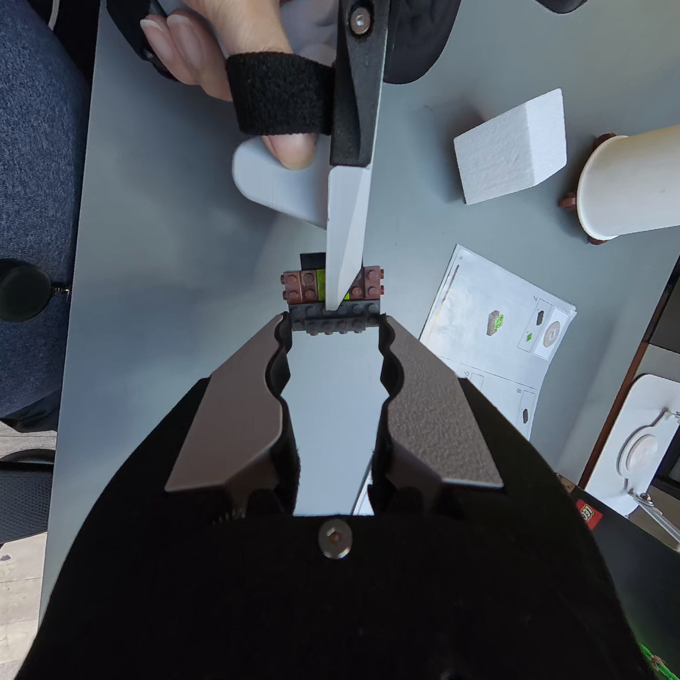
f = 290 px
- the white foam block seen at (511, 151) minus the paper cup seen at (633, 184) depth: -3.9 centimeters.
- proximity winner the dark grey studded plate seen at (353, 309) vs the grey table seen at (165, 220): The dark grey studded plate.
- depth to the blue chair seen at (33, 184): 14.7 centimeters.
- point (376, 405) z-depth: 26.1 centimeters.
